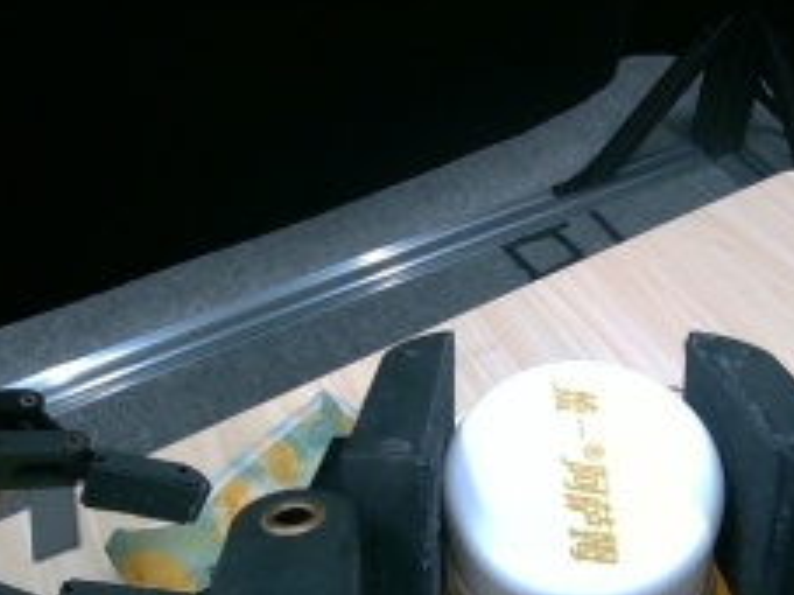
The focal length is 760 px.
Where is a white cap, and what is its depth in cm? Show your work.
Position in the image: (582, 463)
Edges: (449, 512), (718, 512)
Size in pixels = 718 − 449 = 269 px
Actual size ≈ 2.9 cm
Distance = focal length × actual size ÷ size in pixels = 760 × 2.9 ÷ 269 = 8.2 cm
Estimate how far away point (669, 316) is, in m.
0.46
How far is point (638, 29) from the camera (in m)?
1.51
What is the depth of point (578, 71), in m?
1.43
